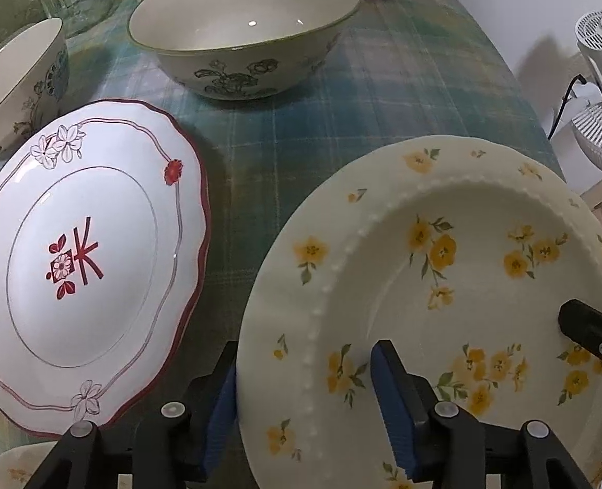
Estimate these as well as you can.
> Work out how much farther the large bowl @ [246, 25] lies from the camera than the yellow-flower plate @ [440, 297] does. Measure in inches.
approximately 1.6 inches
> how much further is point [279, 131] than point [194, 472] from the cam
Measure in inches.
approximately 4.6 inches
> What is the depth value of the red-trimmed plate @ [95, 266], in inches?
approximately 5.6 inches
> What distance separates point [299, 197] from the camera, in inches?
approximately 6.3 inches
> How long would a straight line from the yellow-flower plate @ [440, 297] to the red-trimmed plate @ [95, 266] be, in inches?
approximately 6.7 inches
> Does the gap between the lens and point [304, 472] exceed 1.8 inches?
yes
